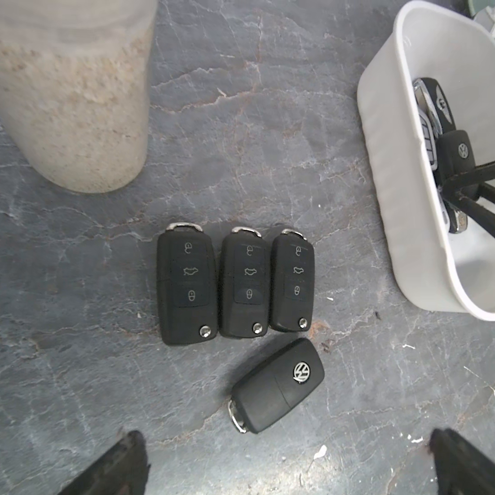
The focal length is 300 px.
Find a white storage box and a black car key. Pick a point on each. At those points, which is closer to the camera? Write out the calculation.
White storage box: pixel (431, 47), depth ≈ 28.5 cm
Black car key: pixel (185, 251), depth ≈ 17.9 cm
Compare the depths: 17.9 < 28.5
Closer: black car key
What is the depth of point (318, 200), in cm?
24.9
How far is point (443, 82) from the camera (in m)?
0.323
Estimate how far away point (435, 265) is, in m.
0.221
